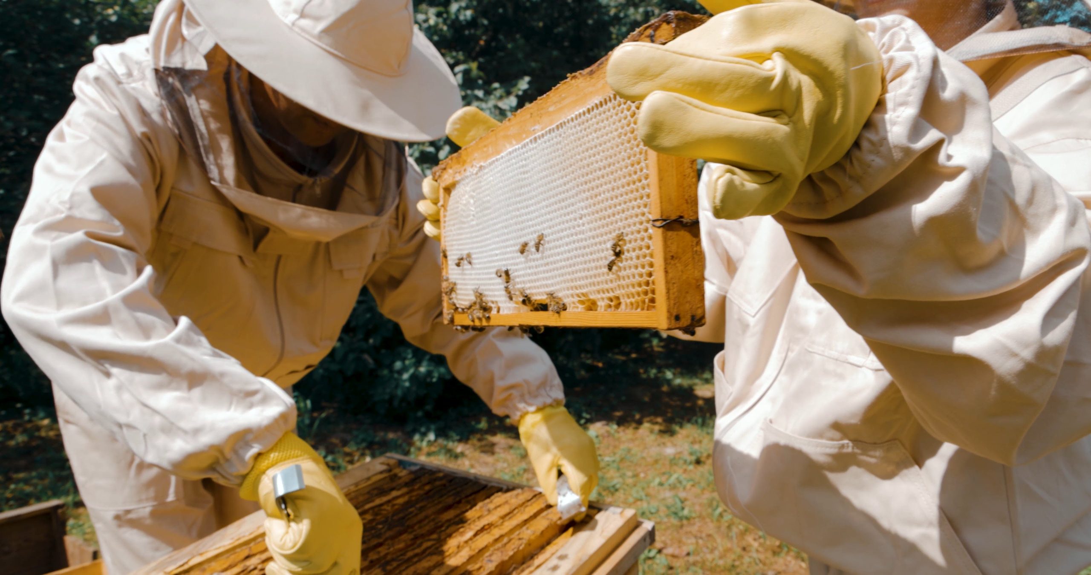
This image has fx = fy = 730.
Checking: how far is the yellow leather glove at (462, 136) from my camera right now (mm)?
1148
